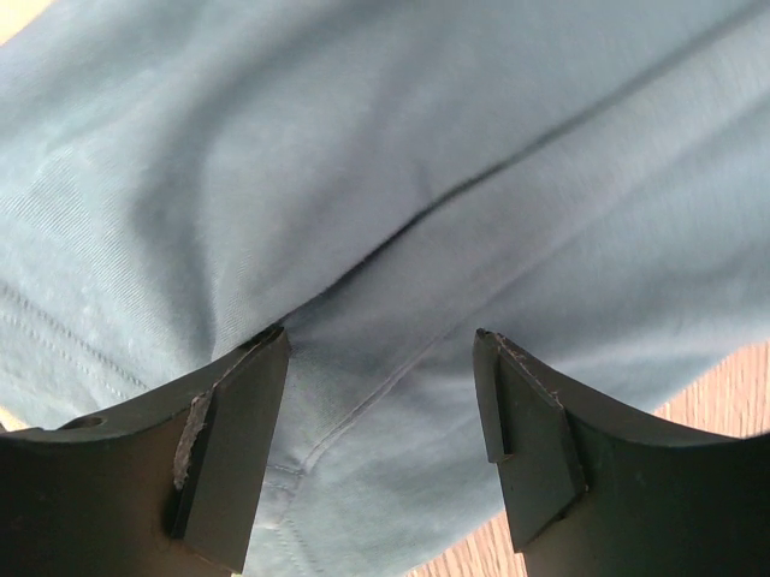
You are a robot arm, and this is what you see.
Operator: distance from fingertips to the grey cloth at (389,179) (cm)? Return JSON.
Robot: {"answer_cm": 5.1}
